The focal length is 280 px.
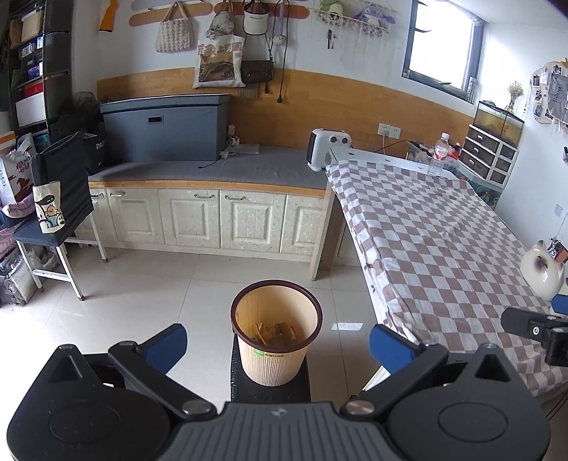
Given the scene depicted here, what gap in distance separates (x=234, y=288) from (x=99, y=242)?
880mm

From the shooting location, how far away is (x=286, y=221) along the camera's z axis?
4.941 ft

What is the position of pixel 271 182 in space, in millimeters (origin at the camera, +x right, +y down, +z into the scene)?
(-61, -234, 1339)

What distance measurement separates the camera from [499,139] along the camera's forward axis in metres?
1.205

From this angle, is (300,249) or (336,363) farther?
(300,249)

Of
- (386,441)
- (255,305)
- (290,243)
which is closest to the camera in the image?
(386,441)

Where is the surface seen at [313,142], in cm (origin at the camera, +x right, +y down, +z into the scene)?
(16.0, -47.7, 143.4)

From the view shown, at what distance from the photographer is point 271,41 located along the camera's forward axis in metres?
1.427

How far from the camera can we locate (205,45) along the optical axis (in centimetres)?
136.6

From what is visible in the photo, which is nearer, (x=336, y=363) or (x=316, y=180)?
(x=336, y=363)

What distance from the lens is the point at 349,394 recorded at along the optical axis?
98.3 cm

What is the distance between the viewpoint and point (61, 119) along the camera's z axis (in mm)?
1101

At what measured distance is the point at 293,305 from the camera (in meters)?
0.819

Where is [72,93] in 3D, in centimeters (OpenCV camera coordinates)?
(-133.4, -94.4, 123.6)

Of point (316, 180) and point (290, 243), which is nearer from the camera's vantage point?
point (316, 180)

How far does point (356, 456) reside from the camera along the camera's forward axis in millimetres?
39

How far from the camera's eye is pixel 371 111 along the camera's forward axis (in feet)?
5.538

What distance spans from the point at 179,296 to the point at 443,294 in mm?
1235

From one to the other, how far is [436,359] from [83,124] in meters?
1.752

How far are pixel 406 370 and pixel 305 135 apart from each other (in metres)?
1.849

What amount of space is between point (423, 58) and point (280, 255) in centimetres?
174.6

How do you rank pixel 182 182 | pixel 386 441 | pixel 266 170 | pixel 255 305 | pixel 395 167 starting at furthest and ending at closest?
1. pixel 266 170
2. pixel 182 182
3. pixel 395 167
4. pixel 255 305
5. pixel 386 441

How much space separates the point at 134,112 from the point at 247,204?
33.97 inches
